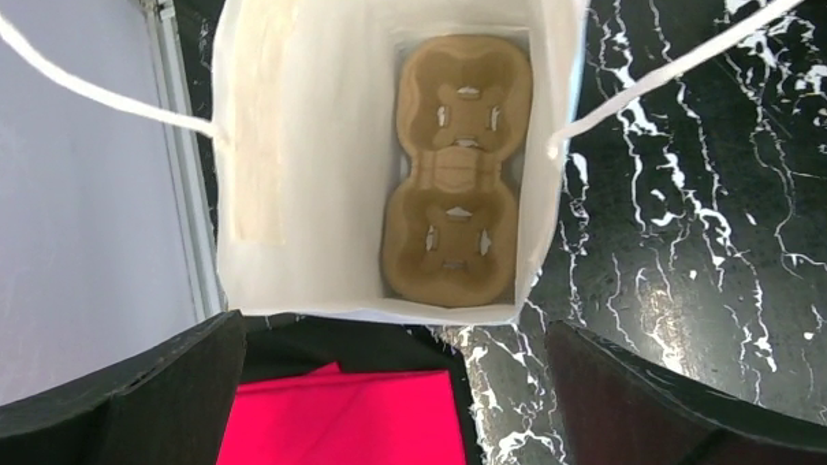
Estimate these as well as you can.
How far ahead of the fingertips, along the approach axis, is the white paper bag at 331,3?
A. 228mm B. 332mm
A
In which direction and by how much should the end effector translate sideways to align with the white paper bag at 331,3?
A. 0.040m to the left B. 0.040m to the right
A
